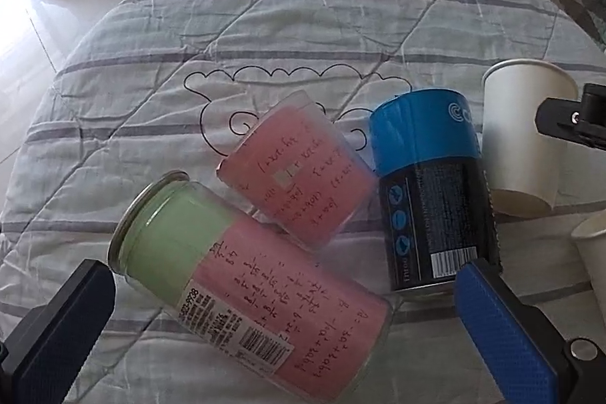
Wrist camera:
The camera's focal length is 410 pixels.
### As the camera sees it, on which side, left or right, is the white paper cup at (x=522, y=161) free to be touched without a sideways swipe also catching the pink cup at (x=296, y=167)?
right

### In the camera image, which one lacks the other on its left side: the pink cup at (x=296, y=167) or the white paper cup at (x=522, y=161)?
the pink cup

